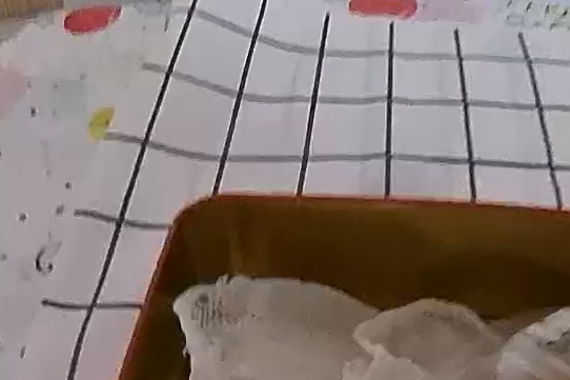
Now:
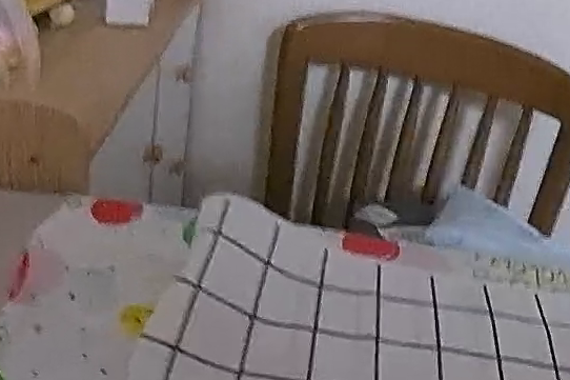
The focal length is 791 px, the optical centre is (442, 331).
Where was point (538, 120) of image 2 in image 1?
out of view
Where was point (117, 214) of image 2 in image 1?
[92, 21]
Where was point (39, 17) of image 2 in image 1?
out of view
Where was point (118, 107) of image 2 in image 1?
out of view
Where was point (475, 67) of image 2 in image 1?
out of view
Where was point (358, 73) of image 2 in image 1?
out of view
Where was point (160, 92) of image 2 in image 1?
out of view
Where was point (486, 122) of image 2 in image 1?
out of view
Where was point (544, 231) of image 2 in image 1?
out of view
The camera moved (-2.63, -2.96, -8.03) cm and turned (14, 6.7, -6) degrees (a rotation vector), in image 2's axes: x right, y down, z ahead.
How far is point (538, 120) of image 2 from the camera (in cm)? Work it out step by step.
In image 1: out of view, so can't triangulate
Depth: about 111.0 cm
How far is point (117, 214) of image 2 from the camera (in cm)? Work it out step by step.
In image 1: (92, 21)
Lens distortion: too large to triangulate
Depth: about 53.5 cm
